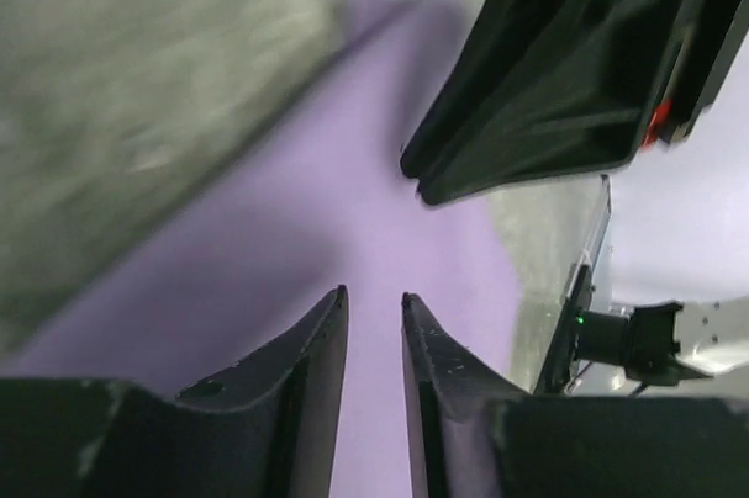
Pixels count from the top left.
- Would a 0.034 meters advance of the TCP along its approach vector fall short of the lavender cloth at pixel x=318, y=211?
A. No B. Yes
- B.
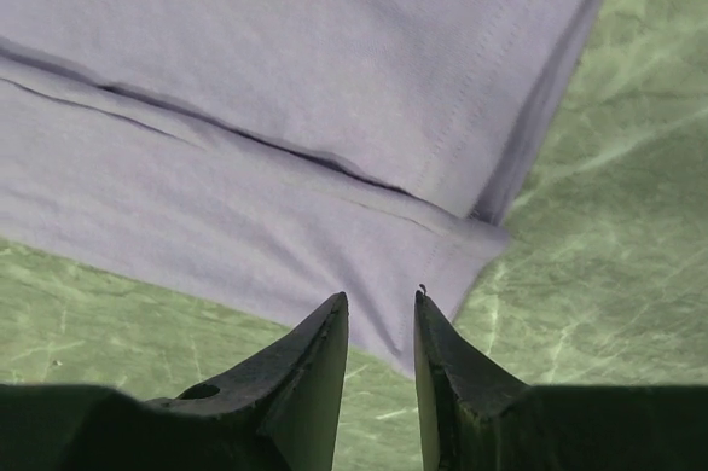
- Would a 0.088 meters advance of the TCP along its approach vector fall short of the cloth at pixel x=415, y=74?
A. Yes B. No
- B.
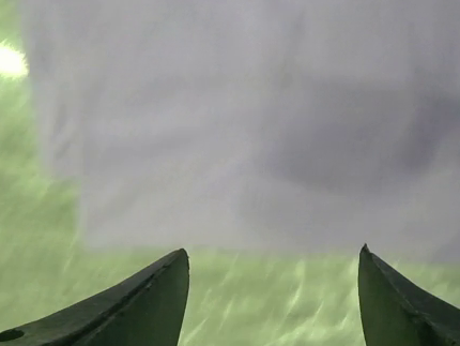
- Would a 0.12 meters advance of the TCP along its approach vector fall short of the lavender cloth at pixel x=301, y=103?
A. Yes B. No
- B.
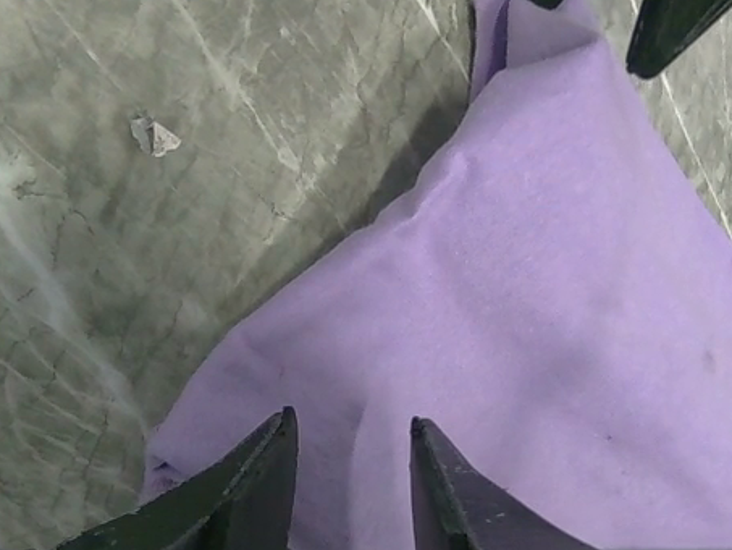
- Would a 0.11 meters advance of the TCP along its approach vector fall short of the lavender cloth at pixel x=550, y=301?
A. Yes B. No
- B.
